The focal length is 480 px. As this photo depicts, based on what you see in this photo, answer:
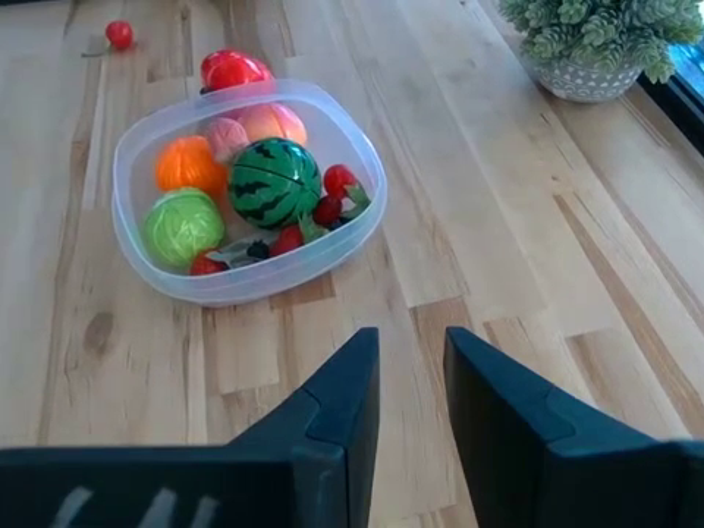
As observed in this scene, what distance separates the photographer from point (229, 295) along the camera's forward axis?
29.1 centimetres

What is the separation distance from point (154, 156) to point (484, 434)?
32.9cm

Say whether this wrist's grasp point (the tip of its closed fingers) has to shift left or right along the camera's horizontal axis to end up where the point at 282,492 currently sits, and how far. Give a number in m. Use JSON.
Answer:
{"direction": "left", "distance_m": 0.021}

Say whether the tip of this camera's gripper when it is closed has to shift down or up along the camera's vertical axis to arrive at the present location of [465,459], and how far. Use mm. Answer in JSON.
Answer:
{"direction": "down", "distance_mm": 17}

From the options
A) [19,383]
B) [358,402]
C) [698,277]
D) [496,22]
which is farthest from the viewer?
[496,22]

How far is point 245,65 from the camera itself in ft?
1.279

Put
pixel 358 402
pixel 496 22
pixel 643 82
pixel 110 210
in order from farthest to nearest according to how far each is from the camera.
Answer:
1. pixel 496 22
2. pixel 643 82
3. pixel 110 210
4. pixel 358 402

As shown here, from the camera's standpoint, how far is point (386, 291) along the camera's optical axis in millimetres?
321

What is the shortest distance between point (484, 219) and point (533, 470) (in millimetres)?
310

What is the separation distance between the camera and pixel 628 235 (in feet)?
1.120

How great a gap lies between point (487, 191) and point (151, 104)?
0.310 metres

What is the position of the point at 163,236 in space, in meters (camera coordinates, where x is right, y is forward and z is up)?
(-0.116, 0.299, 0.017)

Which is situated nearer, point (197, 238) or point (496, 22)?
point (197, 238)

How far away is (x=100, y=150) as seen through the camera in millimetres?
409

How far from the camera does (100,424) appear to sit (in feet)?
0.907

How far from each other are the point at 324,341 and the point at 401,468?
0.088 meters

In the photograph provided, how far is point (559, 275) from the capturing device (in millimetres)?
324

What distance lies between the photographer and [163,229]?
0.985ft

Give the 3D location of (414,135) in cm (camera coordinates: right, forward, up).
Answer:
(5.4, 40.9, 11.0)

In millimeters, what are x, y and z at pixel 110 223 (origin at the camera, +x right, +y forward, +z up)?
(-179, 363, 30)

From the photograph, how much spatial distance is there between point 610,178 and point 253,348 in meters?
0.305

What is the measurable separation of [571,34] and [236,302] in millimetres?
310

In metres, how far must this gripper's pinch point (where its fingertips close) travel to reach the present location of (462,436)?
0.024

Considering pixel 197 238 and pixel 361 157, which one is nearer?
pixel 197 238

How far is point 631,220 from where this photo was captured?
1.143 feet

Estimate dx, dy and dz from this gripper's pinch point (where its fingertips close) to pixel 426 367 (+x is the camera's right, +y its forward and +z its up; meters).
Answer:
(0.030, 0.180, -0.044)
